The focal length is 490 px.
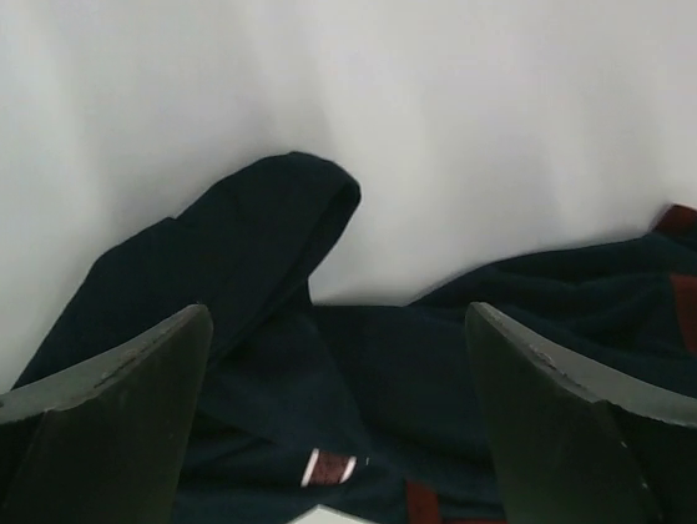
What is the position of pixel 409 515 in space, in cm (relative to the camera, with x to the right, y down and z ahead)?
(3.7, 16.0, 30.2)

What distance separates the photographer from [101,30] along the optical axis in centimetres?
24.6

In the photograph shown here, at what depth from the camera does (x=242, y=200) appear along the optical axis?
25.6 centimetres

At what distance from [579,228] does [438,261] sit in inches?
4.09

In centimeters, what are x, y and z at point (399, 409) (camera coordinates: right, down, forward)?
(2.9, 8.8, 28.7)

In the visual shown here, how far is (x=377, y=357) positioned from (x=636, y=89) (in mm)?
252

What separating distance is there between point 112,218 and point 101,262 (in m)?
0.03

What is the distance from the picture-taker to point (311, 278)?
28.3 cm

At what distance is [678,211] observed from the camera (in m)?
0.34

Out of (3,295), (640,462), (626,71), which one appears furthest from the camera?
(626,71)

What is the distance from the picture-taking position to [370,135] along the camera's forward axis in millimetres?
284

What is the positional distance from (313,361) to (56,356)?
0.13 m

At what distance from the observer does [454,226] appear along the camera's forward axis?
30.2 cm

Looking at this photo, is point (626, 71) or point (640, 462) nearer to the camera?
point (640, 462)

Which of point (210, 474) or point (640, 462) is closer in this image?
point (640, 462)

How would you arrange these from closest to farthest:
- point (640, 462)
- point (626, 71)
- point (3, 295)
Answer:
1. point (640, 462)
2. point (3, 295)
3. point (626, 71)

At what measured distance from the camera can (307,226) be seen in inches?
10.28

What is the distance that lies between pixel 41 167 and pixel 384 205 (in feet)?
0.62

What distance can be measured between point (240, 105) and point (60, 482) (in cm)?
23.1

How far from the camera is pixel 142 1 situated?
0.25 meters

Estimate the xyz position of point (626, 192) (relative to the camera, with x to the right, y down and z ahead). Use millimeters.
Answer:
(189, -47, 330)

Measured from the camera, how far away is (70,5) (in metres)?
0.24
